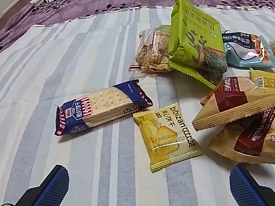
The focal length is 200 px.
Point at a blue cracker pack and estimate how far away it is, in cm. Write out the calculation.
Location: (103, 106)
Edge pixels: (55, 123), (144, 92)
Span in pixels = √((144 − 55)² + (123 − 92)²) = 94 px
Actual span ≈ 11.7 cm
Depth = focal length × actual span / span in pixels = 200 × 11.7 / 94 = 24.9 cm
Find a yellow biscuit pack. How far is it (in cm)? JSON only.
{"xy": [168, 138], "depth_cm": 20.8}
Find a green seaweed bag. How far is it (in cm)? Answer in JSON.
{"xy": [195, 41], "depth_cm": 24.3}
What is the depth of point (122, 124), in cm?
24.2
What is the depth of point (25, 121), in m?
0.27
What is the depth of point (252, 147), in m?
0.16
